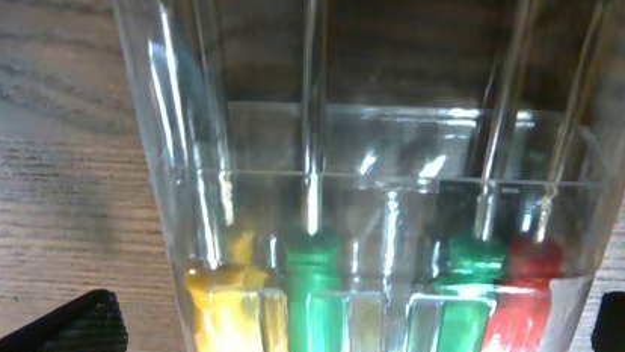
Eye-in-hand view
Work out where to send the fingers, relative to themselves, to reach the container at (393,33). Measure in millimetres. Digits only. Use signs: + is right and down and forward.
[+6, -53, +10]

